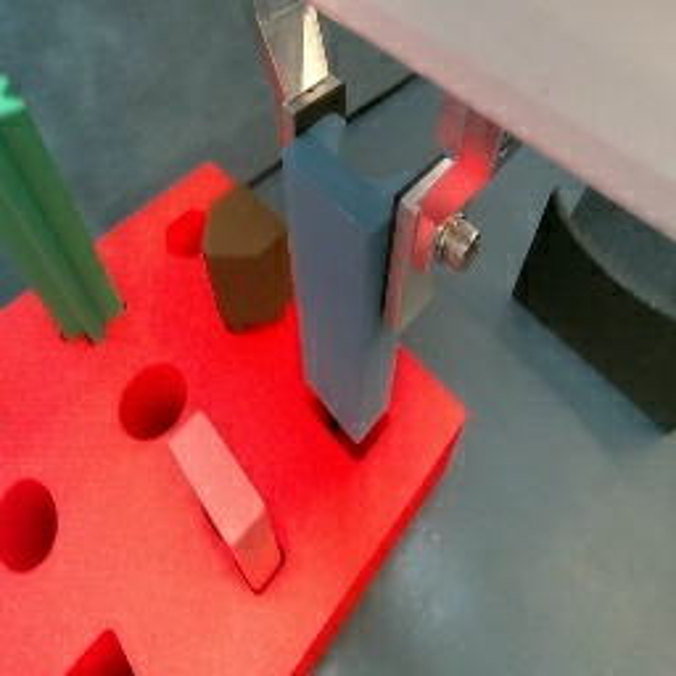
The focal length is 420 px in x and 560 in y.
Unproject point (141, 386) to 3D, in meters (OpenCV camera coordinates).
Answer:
(-0.106, 0.019, 0.232)

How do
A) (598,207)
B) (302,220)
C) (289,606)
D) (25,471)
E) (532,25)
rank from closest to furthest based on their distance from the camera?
(532,25)
(302,220)
(289,606)
(25,471)
(598,207)

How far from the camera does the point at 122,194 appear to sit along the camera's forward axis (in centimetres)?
31.8

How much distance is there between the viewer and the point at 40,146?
176mm

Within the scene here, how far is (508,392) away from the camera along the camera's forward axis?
277 millimetres

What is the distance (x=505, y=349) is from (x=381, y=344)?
0.17 meters

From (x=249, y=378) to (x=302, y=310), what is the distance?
70mm

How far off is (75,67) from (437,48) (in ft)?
1.05

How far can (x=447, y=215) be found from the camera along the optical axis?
0.10 metres

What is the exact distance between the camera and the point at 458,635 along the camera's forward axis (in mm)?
213

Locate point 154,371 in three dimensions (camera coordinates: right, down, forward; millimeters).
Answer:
(-99, 13, 233)

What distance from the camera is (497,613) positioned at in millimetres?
218

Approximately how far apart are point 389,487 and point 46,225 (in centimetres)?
18.5

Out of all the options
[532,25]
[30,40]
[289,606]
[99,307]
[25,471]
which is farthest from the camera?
[30,40]

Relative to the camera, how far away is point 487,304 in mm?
310

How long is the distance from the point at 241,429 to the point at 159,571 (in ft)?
0.20

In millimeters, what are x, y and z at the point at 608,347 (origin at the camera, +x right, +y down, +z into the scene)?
(183, 3, 269)

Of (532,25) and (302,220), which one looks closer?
(532,25)

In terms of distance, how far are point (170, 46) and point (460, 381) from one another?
0.970 feet

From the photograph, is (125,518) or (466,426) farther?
(466,426)

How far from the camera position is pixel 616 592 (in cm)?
22.2

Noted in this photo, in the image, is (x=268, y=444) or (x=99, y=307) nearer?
(x=268, y=444)

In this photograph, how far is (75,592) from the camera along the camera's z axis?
7.00 inches
